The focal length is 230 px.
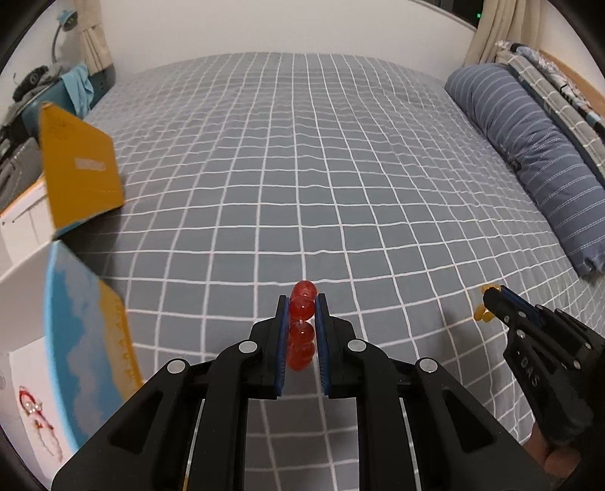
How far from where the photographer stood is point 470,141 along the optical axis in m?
0.507

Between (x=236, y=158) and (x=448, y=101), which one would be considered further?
(x=448, y=101)

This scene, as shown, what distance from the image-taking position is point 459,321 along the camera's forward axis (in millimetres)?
208

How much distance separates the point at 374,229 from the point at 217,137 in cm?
33.4

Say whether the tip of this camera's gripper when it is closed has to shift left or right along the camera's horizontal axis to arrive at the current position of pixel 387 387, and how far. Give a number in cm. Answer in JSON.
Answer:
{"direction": "right", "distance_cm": 2.6}

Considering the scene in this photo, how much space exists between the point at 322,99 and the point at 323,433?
66.1 centimetres

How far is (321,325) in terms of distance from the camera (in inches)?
3.69

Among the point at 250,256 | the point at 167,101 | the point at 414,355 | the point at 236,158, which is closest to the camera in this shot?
the point at 414,355

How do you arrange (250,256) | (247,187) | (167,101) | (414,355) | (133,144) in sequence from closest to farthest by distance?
1. (414,355)
2. (250,256)
3. (247,187)
4. (133,144)
5. (167,101)

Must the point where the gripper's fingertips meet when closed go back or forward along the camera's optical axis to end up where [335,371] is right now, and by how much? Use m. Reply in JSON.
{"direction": "back", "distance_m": 0.062}

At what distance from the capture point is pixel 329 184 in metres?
0.323

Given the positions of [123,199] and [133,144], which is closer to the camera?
[123,199]

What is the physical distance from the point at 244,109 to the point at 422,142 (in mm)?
423

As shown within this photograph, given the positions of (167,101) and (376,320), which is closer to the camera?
(376,320)

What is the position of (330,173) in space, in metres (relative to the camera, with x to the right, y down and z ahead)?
(0.046, -0.114, 0.340)

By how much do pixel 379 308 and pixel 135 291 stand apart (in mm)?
257

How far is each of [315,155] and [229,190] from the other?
156 millimetres

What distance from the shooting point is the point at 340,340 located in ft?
0.271

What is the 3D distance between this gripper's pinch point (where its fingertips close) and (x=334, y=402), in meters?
0.105

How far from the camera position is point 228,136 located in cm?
39.1

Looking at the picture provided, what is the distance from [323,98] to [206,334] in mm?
595

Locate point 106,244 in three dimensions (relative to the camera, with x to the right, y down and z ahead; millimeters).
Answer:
(-264, -4, 235)

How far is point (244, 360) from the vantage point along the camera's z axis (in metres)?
0.071

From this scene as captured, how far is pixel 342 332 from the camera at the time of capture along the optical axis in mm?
87

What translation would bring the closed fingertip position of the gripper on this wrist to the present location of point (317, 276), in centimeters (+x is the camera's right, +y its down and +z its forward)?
(1.7, -0.6, 10.5)

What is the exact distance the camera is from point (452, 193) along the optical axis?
346 mm

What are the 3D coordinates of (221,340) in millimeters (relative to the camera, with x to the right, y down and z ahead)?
(-71, 83, 188)
